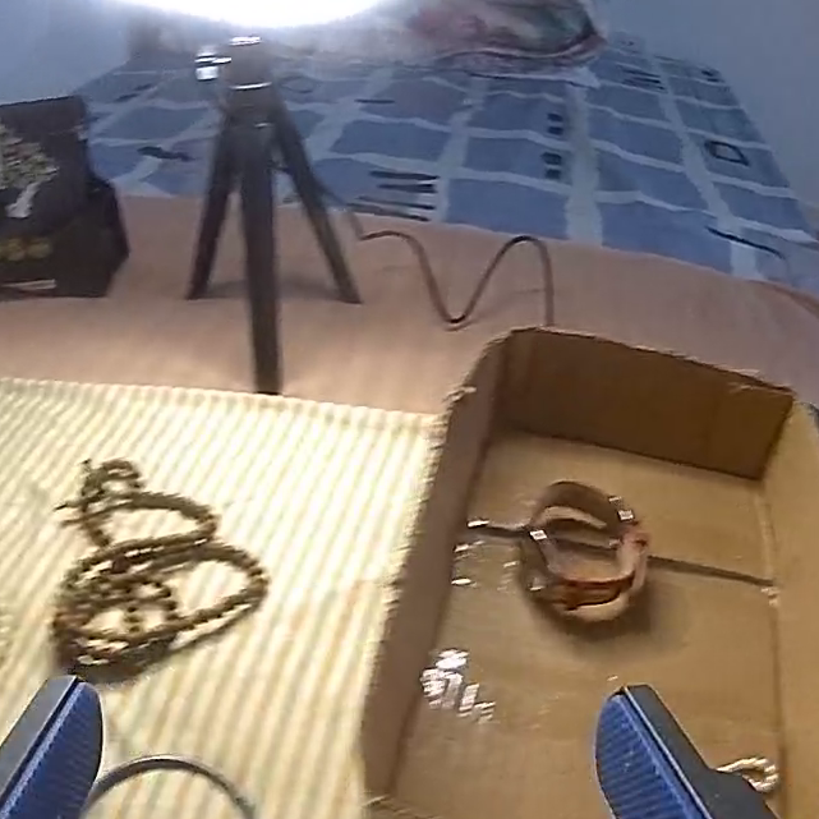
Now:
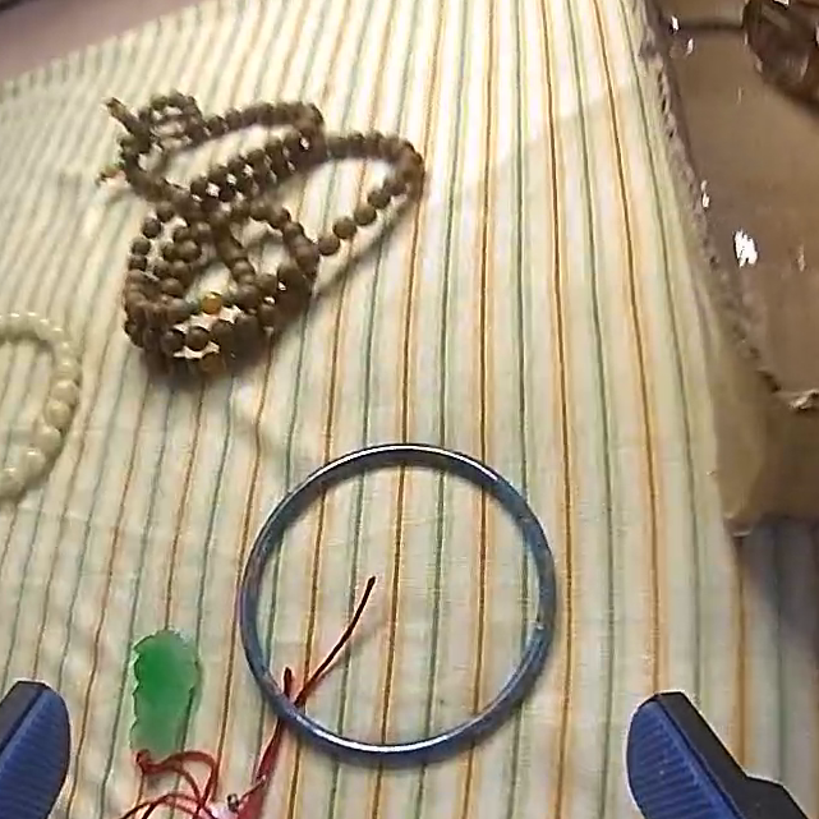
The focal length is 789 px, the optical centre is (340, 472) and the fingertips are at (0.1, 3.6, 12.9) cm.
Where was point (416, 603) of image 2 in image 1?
out of view
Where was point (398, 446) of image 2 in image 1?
[190, 761]
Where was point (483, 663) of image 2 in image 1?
out of view
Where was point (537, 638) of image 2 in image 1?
out of view
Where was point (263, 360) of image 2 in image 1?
[128, 680]
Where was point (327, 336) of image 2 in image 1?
[170, 680]
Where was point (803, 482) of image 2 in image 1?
out of view
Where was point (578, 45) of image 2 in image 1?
[403, 523]
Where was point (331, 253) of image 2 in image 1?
[190, 628]
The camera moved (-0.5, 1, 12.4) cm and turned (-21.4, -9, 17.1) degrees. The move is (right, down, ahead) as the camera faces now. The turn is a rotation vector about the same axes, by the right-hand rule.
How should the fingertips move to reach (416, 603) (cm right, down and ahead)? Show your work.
Match in image 1: out of view, so can't triangulate
Estimated depth: about 16.7 cm
Right of the camera = (x - centre x) * depth / focal length = (416 - 340) * 16.7 / 789 = 1.6 cm
Down from the camera = (y - centre y) * depth / focal length = (603 - 472) * 16.7 / 789 = 2.8 cm
Offset = (right, down, depth) - fingertips = (1.6, 2.8, 16.7) - (0.1, 3.6, 12.9) = (1.5, -0.8, 3.8) cm
Between the fingers? no
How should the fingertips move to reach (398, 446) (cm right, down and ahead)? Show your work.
Match in image 1: (190, 761)
Lens distortion: too large to triangulate
Estimated depth: about 18.1 cm
Right of the camera = (x - centre x) * depth / focal length = (398 - 340) * 18.1 / 789 = 1.3 cm
Down from the camera = (y - centre y) * depth / focal length = (446 - 472) * 18.1 / 789 = -0.6 cm
Offset = (right, down, depth) - fingertips = (1.3, -0.6, 18.1) - (0.1, 3.6, 12.9) = (1.2, -4.2, 5.2) cm
Between the fingers? no
